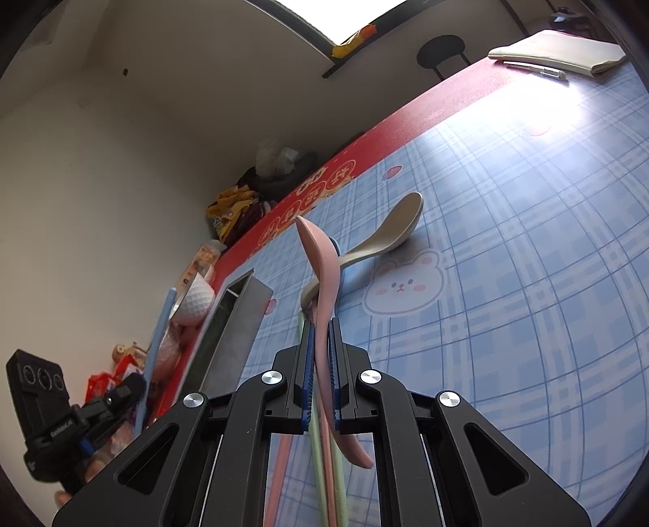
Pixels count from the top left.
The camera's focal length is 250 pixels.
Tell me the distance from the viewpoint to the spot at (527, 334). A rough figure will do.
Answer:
8 centimeters
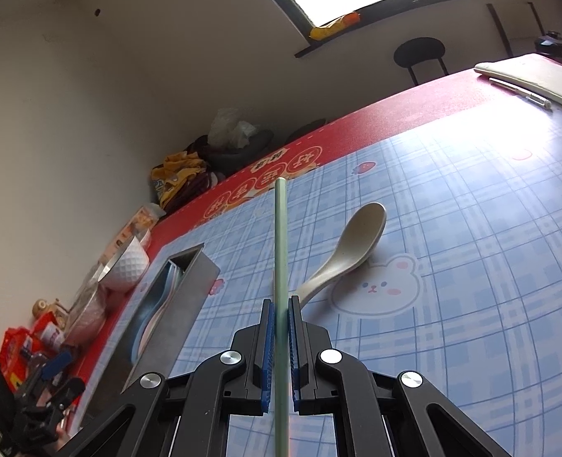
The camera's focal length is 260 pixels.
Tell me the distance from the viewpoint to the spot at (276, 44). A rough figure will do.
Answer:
97 centimeters
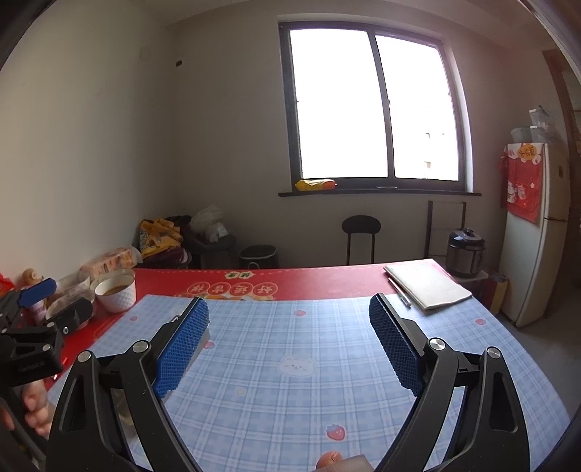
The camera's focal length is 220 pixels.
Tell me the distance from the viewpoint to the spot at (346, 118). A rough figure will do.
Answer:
136 centimeters
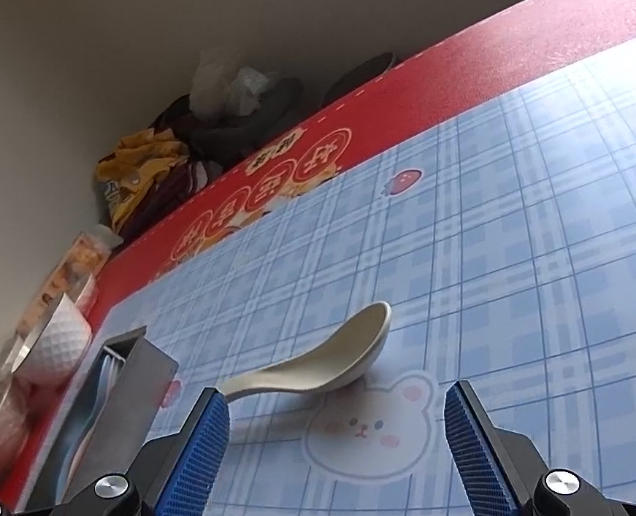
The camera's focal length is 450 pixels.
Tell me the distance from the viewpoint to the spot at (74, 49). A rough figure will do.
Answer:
117 centimeters
